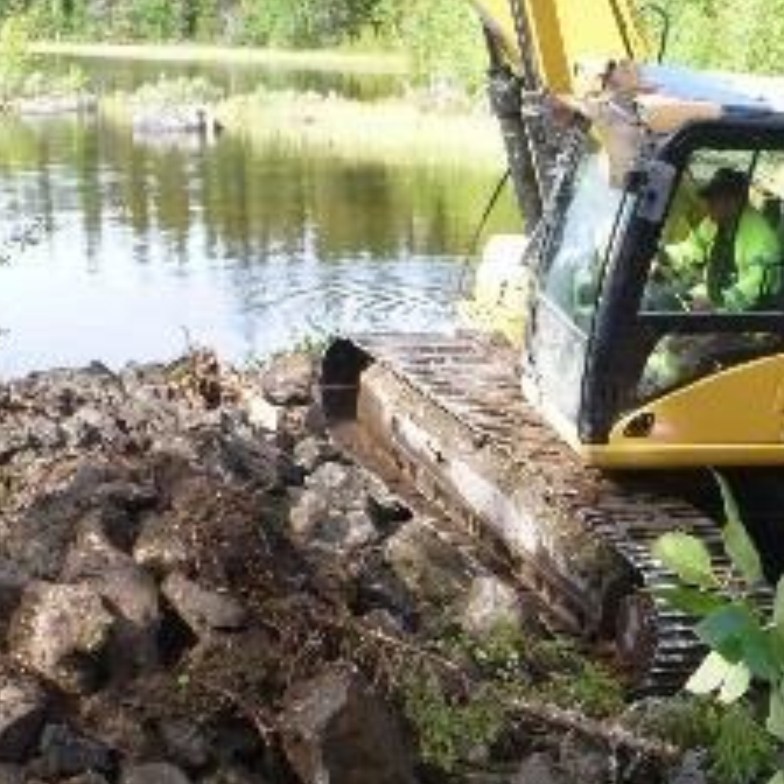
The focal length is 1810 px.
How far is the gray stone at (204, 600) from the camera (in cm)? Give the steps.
Endpoints: (160, 590), (246, 624)
Real size ≈ 33.4 cm
Apparent size = √((246 − 160)² + (624 − 590)²) = 92 px
Depth = focal length × real size / apparent size = 1810 × 33.4 / 92 = 657.1 cm
